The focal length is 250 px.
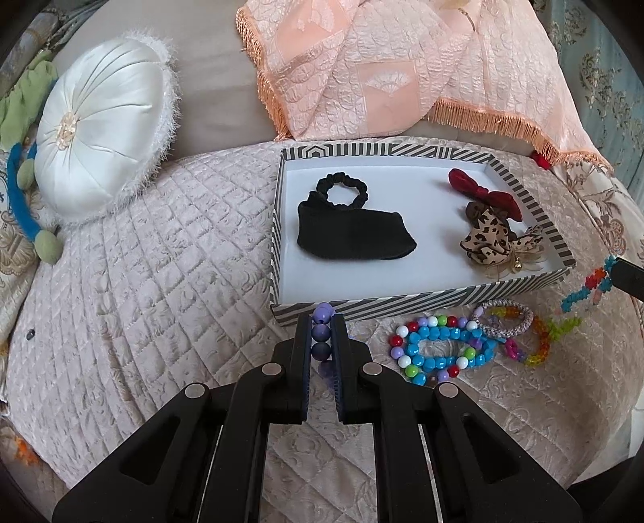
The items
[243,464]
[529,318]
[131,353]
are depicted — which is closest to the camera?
[243,464]

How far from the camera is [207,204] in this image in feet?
0.988

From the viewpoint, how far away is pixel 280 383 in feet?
0.252

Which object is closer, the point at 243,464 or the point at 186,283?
the point at 243,464

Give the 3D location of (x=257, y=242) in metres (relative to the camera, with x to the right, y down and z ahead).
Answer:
(-0.063, -0.022, 0.250)

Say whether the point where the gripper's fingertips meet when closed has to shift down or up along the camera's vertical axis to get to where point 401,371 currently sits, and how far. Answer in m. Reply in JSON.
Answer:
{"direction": "down", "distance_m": 0.043}

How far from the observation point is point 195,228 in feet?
0.895

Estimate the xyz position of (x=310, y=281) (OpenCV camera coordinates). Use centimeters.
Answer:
(-0.7, 1.5, 21.3)

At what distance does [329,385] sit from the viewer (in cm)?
15.9

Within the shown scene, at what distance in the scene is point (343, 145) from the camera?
29.8 centimetres

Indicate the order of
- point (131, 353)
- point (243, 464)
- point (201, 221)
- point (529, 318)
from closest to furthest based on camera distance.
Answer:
point (243, 464) → point (529, 318) → point (131, 353) → point (201, 221)

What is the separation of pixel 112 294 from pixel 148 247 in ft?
0.248

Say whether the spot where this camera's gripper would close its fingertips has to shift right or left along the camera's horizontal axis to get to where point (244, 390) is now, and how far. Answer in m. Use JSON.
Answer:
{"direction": "left", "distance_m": 0.023}

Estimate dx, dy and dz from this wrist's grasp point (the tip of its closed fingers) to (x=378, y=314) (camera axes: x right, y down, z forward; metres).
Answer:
(0.046, 0.003, 0.053)

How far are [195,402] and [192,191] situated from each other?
33.6cm

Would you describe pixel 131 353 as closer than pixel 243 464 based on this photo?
No

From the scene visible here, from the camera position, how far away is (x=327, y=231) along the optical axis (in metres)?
0.201

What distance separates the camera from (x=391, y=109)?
351 millimetres

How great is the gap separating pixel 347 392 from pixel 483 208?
26.9 centimetres

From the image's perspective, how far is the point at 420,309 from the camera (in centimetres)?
18.2

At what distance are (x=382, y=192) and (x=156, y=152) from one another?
1.127ft

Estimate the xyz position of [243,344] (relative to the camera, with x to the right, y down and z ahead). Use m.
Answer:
(-0.059, 0.063, 0.182)

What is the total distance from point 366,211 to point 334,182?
0.099m

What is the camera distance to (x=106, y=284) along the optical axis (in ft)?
0.731

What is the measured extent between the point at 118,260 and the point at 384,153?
386mm

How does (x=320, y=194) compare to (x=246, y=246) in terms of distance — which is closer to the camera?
(x=320, y=194)

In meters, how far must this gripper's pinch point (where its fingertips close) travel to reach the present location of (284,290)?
0.084
